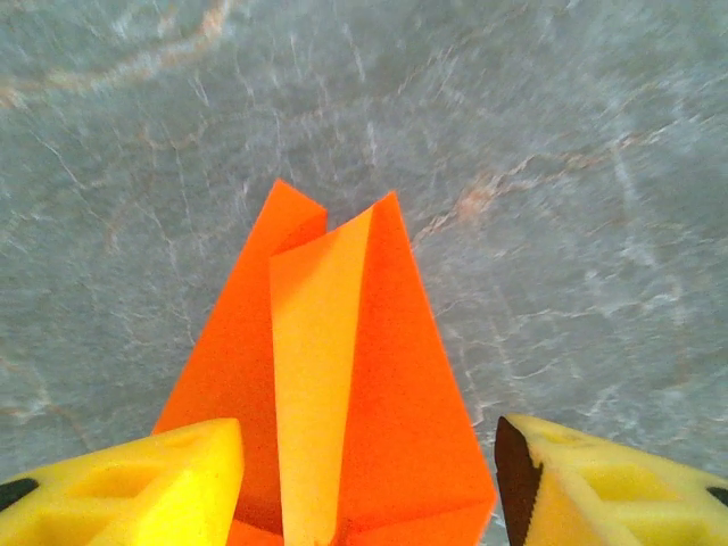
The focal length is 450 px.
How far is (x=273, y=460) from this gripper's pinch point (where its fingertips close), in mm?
58

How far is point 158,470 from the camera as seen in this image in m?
0.071

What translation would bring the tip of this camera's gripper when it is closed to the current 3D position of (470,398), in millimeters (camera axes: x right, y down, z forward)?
(37, 8, 60)

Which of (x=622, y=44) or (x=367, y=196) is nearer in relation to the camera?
(x=367, y=196)

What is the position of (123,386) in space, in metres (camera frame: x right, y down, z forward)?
(-0.074, 0.035, 0.140)

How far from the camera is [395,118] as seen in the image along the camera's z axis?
0.531ft

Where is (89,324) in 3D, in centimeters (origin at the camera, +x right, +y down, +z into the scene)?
(-8.5, 1.6, 14.1)

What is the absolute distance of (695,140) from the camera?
177 millimetres

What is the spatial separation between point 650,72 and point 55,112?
222 millimetres

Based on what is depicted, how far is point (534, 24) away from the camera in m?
0.174

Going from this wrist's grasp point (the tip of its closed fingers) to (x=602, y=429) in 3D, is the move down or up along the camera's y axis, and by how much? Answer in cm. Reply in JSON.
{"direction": "down", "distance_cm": 2.1}

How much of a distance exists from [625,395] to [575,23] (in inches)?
5.71

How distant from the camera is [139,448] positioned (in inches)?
3.04

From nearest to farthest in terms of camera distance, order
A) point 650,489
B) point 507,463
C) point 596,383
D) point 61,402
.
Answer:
point 650,489, point 507,463, point 61,402, point 596,383

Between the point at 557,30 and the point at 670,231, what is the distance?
0.296 ft

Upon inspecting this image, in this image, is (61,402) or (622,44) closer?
(61,402)

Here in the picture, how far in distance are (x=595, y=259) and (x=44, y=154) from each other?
0.195 m

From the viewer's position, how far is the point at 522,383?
0.512 ft

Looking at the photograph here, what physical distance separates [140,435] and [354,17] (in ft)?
0.531

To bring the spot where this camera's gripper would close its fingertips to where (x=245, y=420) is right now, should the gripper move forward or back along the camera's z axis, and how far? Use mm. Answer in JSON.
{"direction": "forward", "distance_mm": 46}

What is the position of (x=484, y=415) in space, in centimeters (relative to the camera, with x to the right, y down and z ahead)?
(4.3, 4.9, 15.3)

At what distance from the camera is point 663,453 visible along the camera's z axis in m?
0.160

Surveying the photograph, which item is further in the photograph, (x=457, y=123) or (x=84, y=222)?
(x=457, y=123)

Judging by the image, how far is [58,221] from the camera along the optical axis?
143 mm

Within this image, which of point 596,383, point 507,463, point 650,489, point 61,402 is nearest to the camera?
point 650,489

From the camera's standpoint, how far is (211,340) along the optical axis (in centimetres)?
14.3

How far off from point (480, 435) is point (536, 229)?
7.6 centimetres
